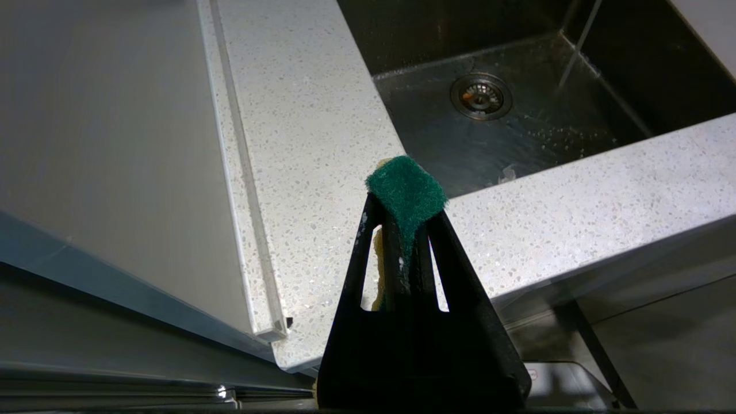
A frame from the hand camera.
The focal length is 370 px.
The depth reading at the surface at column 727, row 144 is 40.5 cm.
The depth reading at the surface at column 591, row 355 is 107.5 cm.
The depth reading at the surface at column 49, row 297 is 12.7 cm.
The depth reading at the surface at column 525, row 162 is 65.8 cm.
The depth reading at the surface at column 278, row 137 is 37.4 cm.
